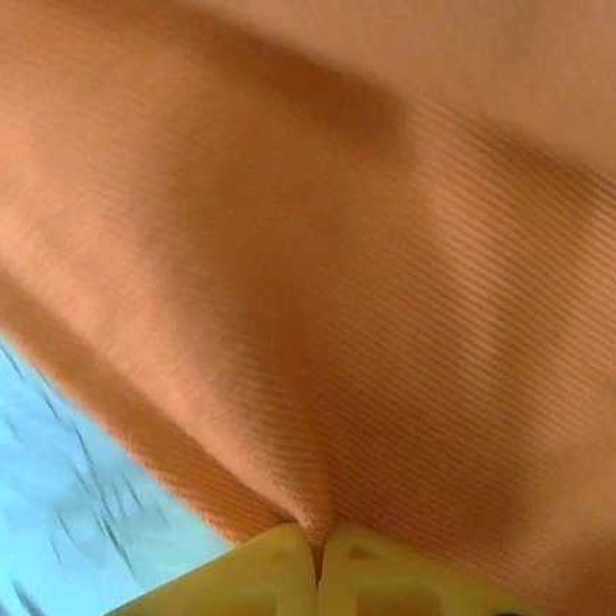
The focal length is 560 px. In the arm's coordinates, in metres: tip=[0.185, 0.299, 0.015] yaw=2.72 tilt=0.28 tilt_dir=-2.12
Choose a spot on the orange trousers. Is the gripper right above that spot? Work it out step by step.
Orange trousers: at (449, 287)
Going straight down, the gripper lands at: (316, 556)
Gap right in the image ≈ 0.021 m
Gap up in the image ≈ 0.044 m
Image right, in the arm's axes = (cos(yaw), sin(yaw)) = (cos(2.72), sin(2.72)) = (-0.912, 0.409)
Image up, in the arm's axes = (-sin(yaw), cos(yaw)) = (-0.409, -0.912)
Move = gap right × image right + gap up × image up = 0.021 × (-0.912, 0.409) + 0.044 × (-0.409, -0.912) = (-0.037, -0.032) m
Goal = tip + move = (0.185, 0.299) + (-0.037, -0.032) = (0.148, 0.267) m
Distance to move = √((-0.037)² + (-0.032)²) = 0.049 m
Lined up (within 0.02 m)? 0.049 ≥ 0.02, so no
